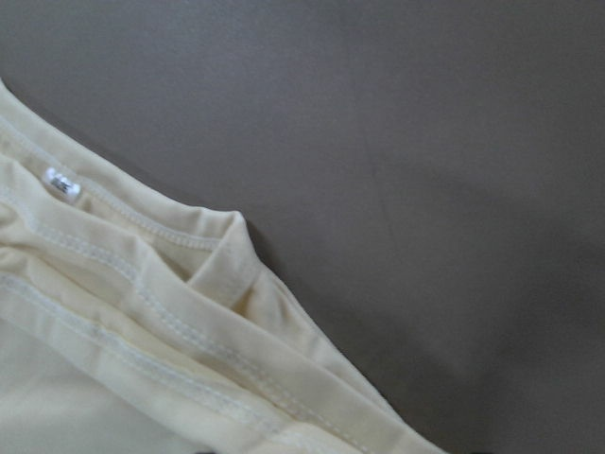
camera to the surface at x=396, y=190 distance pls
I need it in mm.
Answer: 158 millimeters
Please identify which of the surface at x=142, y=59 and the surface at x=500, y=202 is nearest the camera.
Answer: The surface at x=500, y=202
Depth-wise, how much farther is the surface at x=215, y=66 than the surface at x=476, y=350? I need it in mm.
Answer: 28 millimeters
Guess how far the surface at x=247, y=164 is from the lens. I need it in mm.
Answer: 172 millimeters
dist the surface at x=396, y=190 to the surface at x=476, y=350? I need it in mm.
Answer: 62 millimeters
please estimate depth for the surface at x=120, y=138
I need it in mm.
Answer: 187 millimeters
